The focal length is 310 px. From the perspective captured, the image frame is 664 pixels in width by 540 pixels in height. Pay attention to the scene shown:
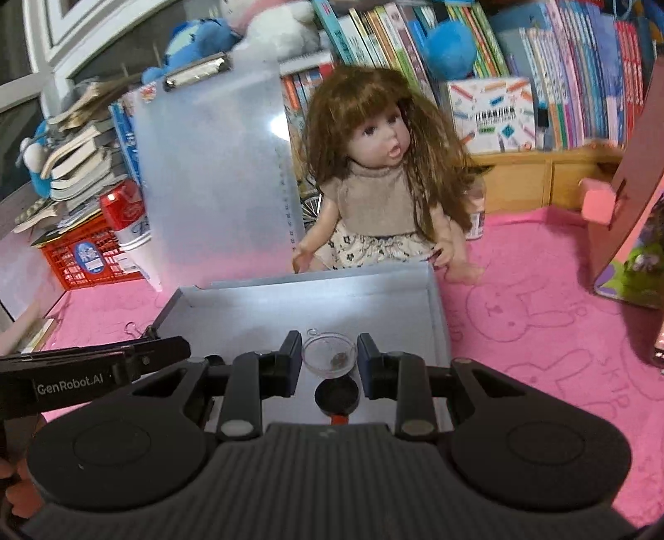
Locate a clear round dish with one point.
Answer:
(329,357)

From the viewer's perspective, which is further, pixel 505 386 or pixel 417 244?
pixel 417 244

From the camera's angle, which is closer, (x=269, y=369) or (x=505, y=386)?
(x=505, y=386)

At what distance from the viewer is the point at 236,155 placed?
0.360 m

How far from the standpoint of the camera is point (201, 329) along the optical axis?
1.073 feet

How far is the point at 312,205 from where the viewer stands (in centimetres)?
38.4

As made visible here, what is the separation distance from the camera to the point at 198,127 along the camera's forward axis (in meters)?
0.355

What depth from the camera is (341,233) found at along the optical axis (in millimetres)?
371

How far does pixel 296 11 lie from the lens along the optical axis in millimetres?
327

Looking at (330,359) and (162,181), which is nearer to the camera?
(330,359)

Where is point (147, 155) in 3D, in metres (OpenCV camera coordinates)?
(-0.258, -0.154, 0.368)

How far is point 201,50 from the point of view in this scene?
34.3 cm

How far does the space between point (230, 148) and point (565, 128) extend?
1.501ft

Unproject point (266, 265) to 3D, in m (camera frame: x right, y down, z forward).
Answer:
(-0.077, 0.001, 0.382)

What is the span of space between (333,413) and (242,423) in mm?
170

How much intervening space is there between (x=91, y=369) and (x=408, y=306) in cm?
26.0

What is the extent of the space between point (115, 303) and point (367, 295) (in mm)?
428

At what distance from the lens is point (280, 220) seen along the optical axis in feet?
1.206
